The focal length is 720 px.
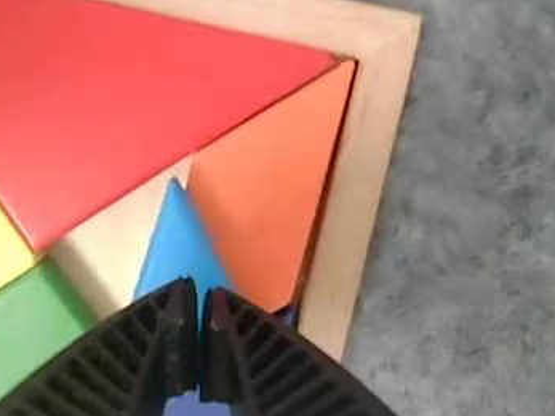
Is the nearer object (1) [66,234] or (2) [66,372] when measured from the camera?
(2) [66,372]

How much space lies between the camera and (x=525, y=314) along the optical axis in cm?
15.3

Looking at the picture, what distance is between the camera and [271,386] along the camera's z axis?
0.105m

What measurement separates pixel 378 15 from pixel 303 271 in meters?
0.051

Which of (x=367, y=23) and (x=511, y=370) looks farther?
(x=511, y=370)

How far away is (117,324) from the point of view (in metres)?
0.109

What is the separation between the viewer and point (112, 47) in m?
0.133

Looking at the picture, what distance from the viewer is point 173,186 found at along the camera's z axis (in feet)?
0.444

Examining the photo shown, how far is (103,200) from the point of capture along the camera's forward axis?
0.449 feet

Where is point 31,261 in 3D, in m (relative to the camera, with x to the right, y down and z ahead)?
(-0.048, 0.010, 0.138)

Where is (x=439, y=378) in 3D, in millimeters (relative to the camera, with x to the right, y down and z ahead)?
(34, 36, 154)

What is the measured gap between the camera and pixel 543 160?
0.487 feet

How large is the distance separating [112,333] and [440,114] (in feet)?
0.259

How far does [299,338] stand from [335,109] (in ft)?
0.154

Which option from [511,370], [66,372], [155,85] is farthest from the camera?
[511,370]

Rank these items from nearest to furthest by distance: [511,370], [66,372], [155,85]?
[66,372] → [155,85] → [511,370]

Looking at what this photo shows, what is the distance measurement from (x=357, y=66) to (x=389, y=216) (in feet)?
0.105

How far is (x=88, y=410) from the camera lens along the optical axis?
9.5 cm

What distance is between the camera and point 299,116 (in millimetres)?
137

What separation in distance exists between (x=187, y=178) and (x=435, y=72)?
2.12 inches

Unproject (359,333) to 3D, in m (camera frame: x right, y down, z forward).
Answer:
(0.017, 0.026, 0.151)

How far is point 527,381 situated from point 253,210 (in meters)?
0.069
